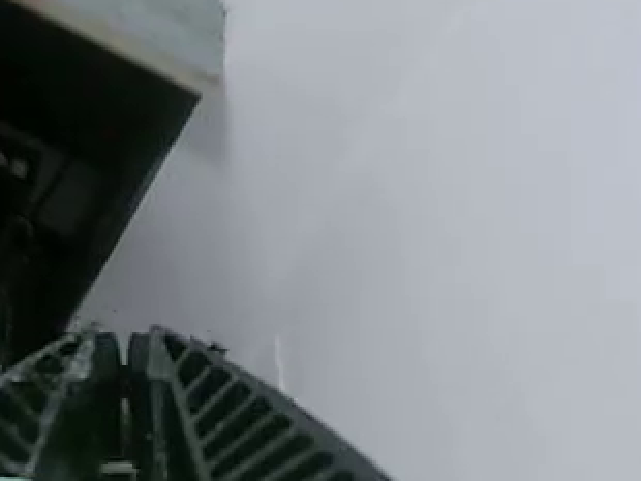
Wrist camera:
Operator: How far does the camera sit from the surface at (x=182, y=302)?
Robot: The surface at (x=182, y=302) sits about 5.4 feet away.
Operator: Guess how far the surface at (x=400, y=23) is from the lens.
Robot: Around 4.6 feet.
Operator: Estimate the extra distance from the camera to the surface at (x=133, y=81) compared with the surface at (x=625, y=184).
Robot: About 1.7 feet further away.
Operator: How far back from the lens is the surface at (x=387, y=42)?
Robot: That's 4.6 feet.
